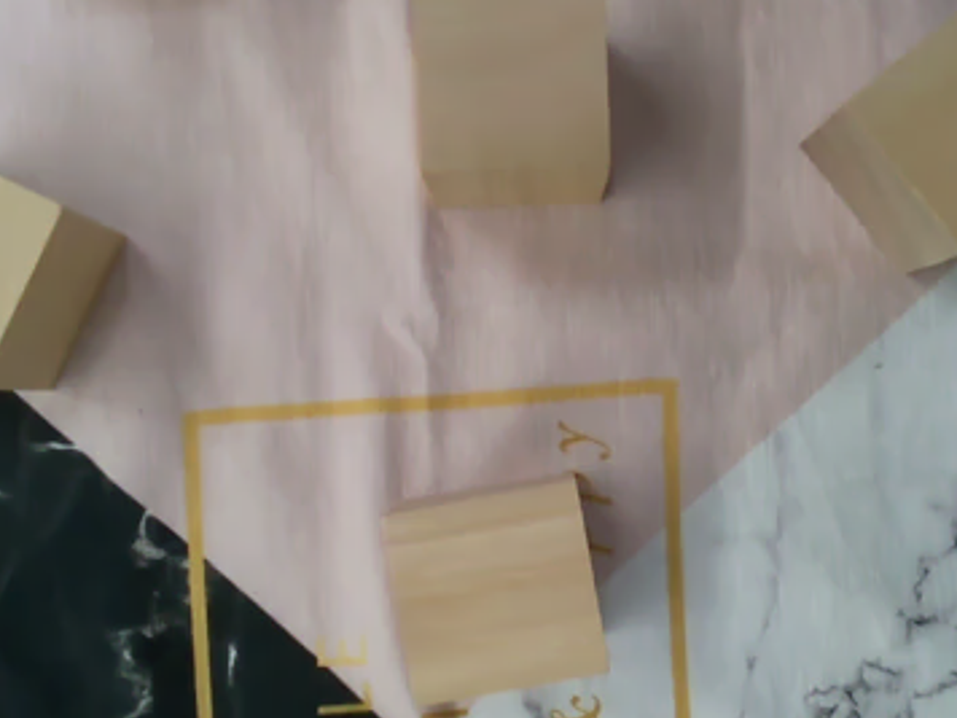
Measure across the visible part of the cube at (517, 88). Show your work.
Real size: about 5.7 cm
Edges: (418, 90), (607, 87)
Apparent size = sqrt((607 - 418)^2 + (90 - 87)^2) = 189 px
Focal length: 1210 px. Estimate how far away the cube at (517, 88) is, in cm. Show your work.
Depth = focal length * real size / apparent size = 1210 * 5.7 / 189 = 36.5 cm
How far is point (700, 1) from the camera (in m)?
0.425
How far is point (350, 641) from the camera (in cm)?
42.3
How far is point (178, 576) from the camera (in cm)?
42.2
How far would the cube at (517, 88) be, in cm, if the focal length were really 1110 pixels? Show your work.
Depth = focal length * real size / apparent size = 1110 * 5.7 / 189 = 33.5 cm
